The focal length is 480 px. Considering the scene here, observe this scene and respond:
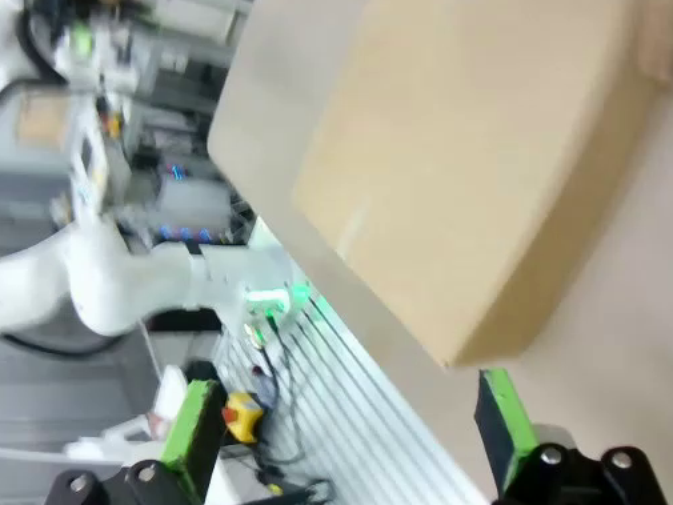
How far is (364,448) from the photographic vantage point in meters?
0.699

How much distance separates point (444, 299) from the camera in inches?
12.63

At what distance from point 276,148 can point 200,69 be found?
1.821 m

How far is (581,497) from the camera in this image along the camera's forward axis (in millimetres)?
86

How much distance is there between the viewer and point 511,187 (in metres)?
0.289

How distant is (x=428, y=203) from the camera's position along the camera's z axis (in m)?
0.342

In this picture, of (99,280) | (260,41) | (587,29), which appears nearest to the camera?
(587,29)

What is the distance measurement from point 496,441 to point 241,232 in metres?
2.402

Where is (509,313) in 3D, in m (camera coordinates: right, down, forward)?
(0.121, 0.043, 0.321)

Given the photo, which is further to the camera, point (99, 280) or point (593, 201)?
point (99, 280)

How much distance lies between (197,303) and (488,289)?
1.915ft

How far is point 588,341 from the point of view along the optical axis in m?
0.335

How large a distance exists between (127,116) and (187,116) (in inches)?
13.62

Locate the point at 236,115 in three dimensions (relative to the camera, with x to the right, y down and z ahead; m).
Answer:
(-0.174, -0.240, 0.808)

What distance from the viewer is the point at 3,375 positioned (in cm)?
280.0

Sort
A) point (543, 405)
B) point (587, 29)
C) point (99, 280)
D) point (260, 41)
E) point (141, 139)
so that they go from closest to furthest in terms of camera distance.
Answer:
1. point (587, 29)
2. point (543, 405)
3. point (99, 280)
4. point (260, 41)
5. point (141, 139)

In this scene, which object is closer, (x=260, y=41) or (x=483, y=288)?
(x=483, y=288)

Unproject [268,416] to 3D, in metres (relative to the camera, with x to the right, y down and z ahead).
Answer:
(-0.129, 0.314, 0.880)

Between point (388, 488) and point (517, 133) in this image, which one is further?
point (388, 488)

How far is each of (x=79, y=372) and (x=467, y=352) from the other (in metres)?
3.481

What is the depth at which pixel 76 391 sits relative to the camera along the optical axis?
2.990 m

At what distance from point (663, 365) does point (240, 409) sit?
0.767 metres

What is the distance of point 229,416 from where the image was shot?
34.84 inches
